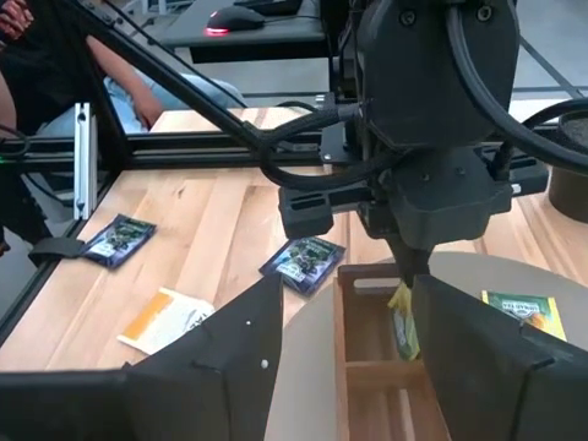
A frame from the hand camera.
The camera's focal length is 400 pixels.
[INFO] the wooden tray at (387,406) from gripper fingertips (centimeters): 24.1
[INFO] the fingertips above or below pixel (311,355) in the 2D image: above
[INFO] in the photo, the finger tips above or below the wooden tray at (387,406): above
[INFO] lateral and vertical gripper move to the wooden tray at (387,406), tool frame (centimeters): right 4.6, down 18.7
